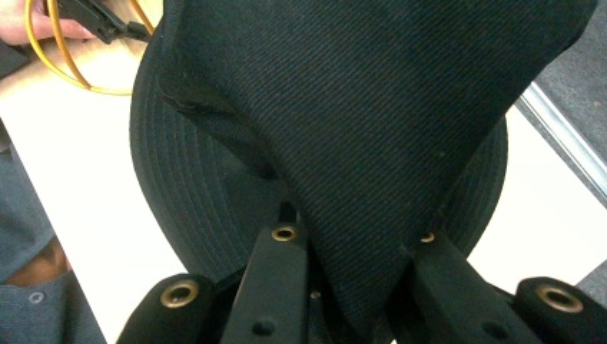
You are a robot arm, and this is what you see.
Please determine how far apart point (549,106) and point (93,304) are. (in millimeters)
Just about 1344 millimeters.

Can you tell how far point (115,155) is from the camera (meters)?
Roughly 0.408 meters.

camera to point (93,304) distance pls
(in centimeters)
Its depth is about 36.4 centimeters.

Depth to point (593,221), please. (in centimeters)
I'd say 40.5 centimeters.

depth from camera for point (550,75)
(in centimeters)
The camera is 112.0 centimeters from point (550,75).

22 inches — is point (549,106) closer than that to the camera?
no

